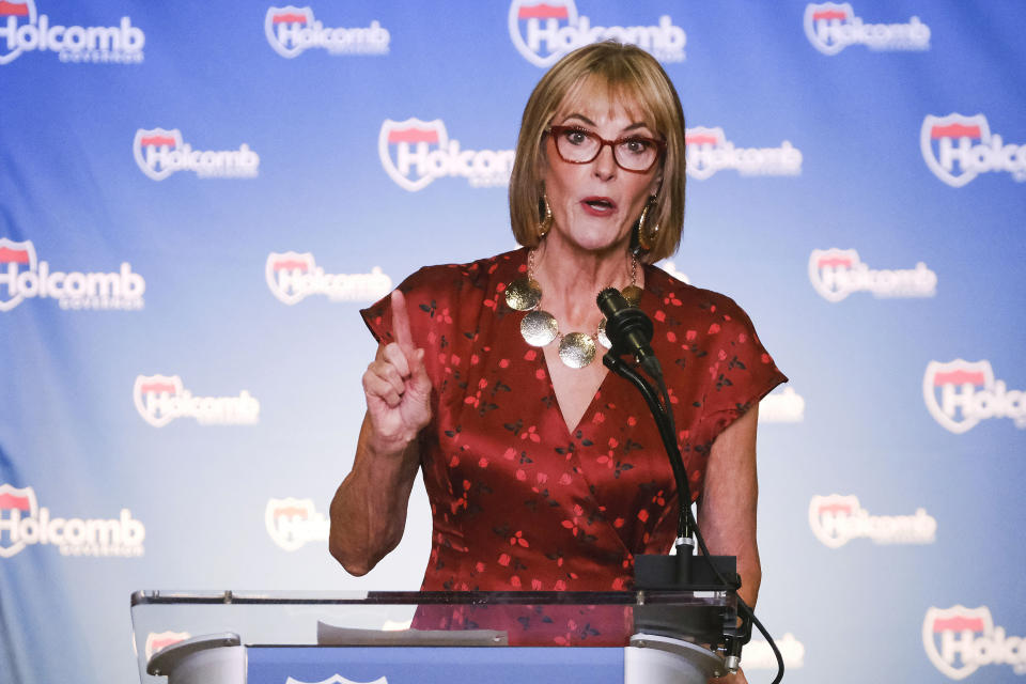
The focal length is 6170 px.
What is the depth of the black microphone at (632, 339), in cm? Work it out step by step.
Edge pixels: (603, 289), (655, 379)
Real size parallel to the image plane ≈ 11.5 cm
Size in pixels = √((655 - 603)² + (379 - 289)²) = 104 px
Distance = focal length × real size / size in pixels = 6170 × 11.5 / 104 = 682.3 cm
